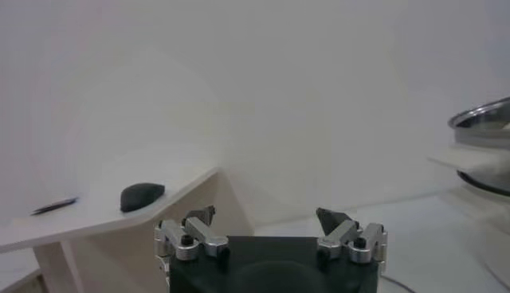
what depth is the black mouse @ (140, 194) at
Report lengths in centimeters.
roughly 47.6 cm

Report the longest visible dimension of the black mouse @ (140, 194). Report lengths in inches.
roughly 3.4 in

